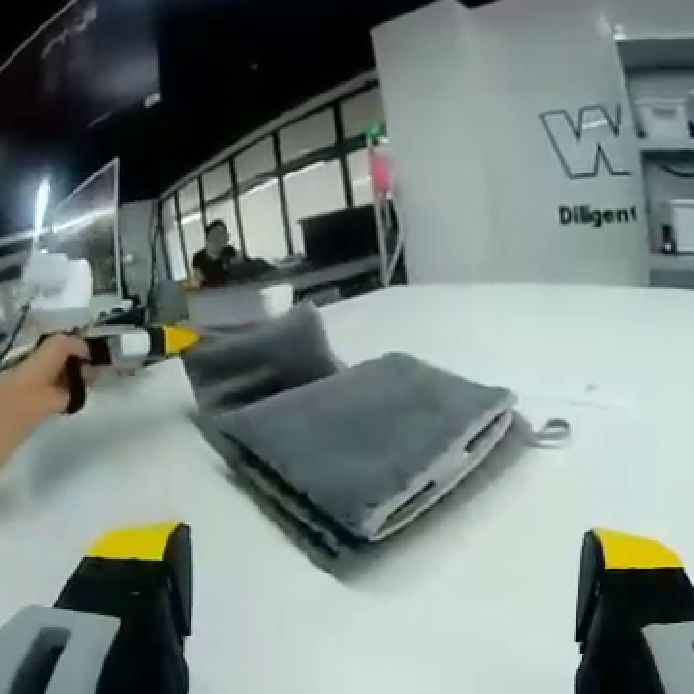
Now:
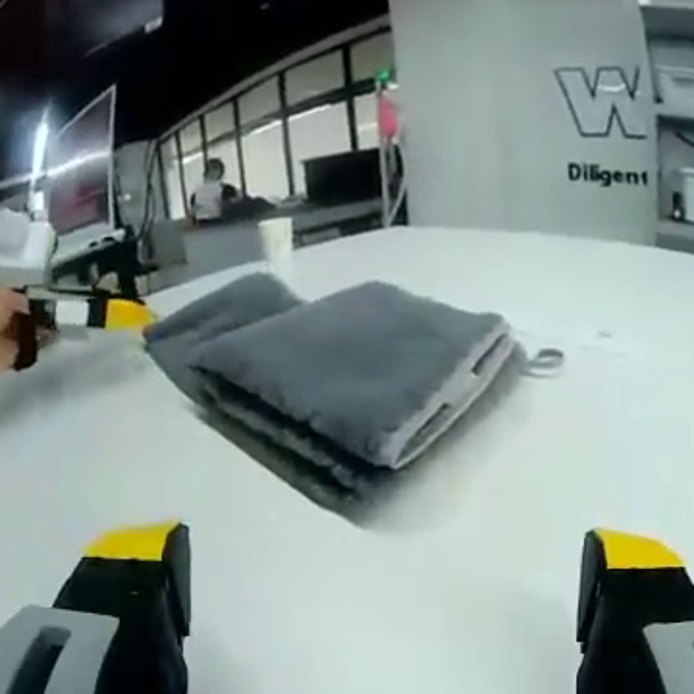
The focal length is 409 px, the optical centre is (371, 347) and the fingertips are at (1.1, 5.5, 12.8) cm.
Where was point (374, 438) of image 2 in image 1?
[356, 512]
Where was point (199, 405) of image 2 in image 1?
[230, 468]
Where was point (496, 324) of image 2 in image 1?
[501, 396]
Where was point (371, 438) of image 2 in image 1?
[352, 511]
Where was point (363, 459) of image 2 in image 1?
[345, 530]
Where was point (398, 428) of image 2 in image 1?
[378, 505]
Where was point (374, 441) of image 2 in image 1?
[356, 514]
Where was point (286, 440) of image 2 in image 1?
[290, 507]
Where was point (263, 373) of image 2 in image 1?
[274, 444]
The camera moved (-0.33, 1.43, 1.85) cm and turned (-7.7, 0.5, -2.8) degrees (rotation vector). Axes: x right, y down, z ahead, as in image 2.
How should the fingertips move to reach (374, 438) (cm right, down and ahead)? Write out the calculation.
Same point in image 1: (356, 512)
Lens distortion: too large to triangulate
Depth by eye ≈ 16.9 cm
Right of the camera = (x - centre x) · depth / focal length = (374 - 371) · 16.9 / 409 = 0.1 cm
Down from the camera = (y - centre y) · depth / focal length = (438 - 347) · 16.9 / 409 = 3.8 cm
From the fingertips = (right, down, depth) - fingertips = (0.1, 3.8, 16.9) - (1.1, 5.5, 12.8) = (-1.0, -1.7, 4.1) cm
Between the fingers? no
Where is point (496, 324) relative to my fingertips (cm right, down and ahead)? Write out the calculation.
Same point in image 1: (501, 396)
Lens distortion: too large to triangulate
Depth by eye ≈ 24.8 cm
Right of the camera ≈ 7.8 cm
Down from the camera ≈ -1.4 cm
From the fingertips = (right, down, depth) - fingertips = (7.8, -1.4, 24.8) - (1.1, 5.5, 12.8) = (6.7, -6.9, 12.0) cm
Between the fingers? no
